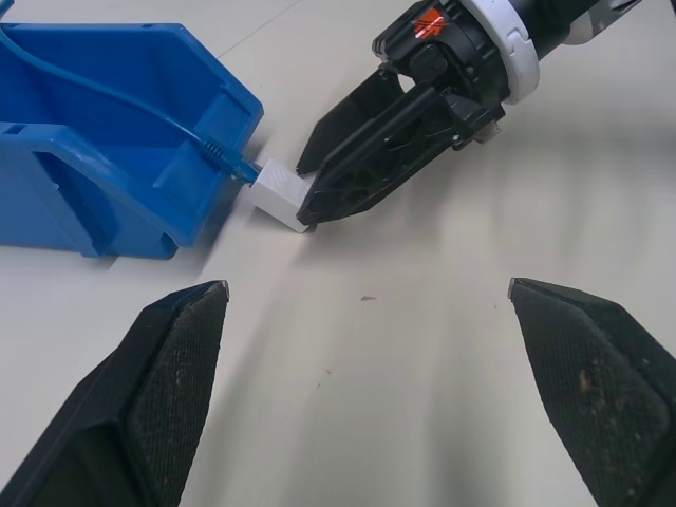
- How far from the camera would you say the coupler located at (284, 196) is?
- The coupler located at (284, 196) sits about 8.2 in away.
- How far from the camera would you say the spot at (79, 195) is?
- The spot at (79, 195) sits about 7.0 in away.
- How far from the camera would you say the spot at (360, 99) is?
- The spot at (360, 99) sits about 8.7 in away.
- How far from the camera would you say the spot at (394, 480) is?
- The spot at (394, 480) sits about 5.6 in away.
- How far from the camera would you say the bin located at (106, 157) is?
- The bin located at (106, 157) sits about 6.3 in away.
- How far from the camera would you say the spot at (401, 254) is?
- The spot at (401, 254) sits about 8.3 in away.
